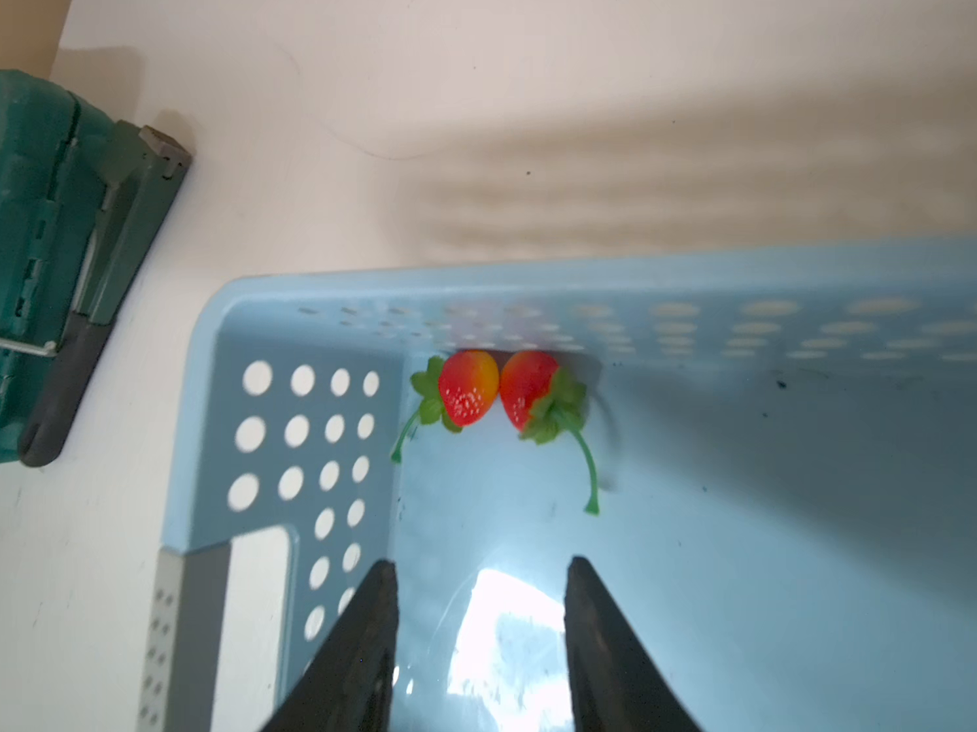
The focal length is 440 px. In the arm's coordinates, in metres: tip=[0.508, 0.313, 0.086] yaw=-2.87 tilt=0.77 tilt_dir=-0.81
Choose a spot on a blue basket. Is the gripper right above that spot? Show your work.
Blue basket: at (717, 271)
Spot straight below the gripper: (542, 531)
Error right in the picture ~ 0.051 m
Error up in the picture ~ 0.055 m
Picture right, in the arm's axes = (cos(yaw), sin(yaw)) = (cos(-2.87), sin(-2.87)) = (-0.963, -0.268)
Picture up, in the arm's axes = (-sin(yaw), cos(yaw)) = (0.268, -0.963)
Move = error right * picture right + error up * picture up = 0.051 * (-0.963, -0.268) + 0.055 * (0.268, -0.963) = (-0.034, -0.067) m
Goal = tip + move = (0.508, 0.313) + (-0.034, -0.067) = (0.474, 0.246) m
Length of the move = sqrt((-0.034)**2 + (-0.067)**2) = 0.075 m
Lined up (within 0.02 m)? 0.075 >= 0.02, so no
